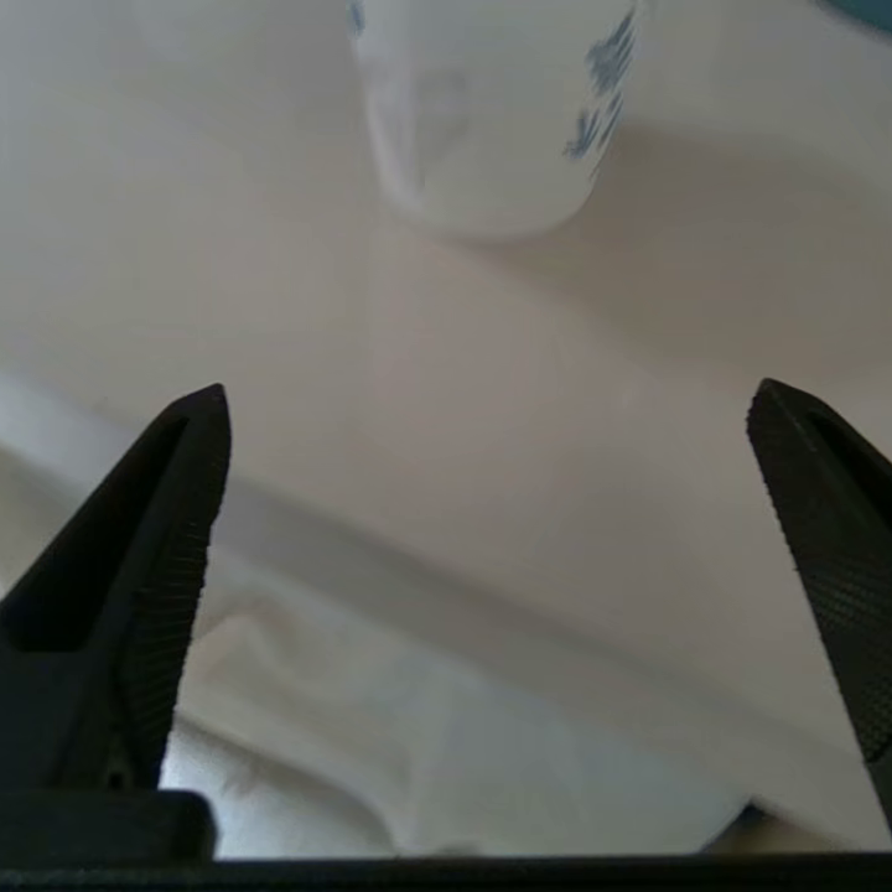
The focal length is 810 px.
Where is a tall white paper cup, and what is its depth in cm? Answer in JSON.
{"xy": [493, 72], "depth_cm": 14.4}
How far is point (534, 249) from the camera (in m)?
0.200
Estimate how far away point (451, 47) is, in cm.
14.3
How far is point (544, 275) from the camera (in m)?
0.195
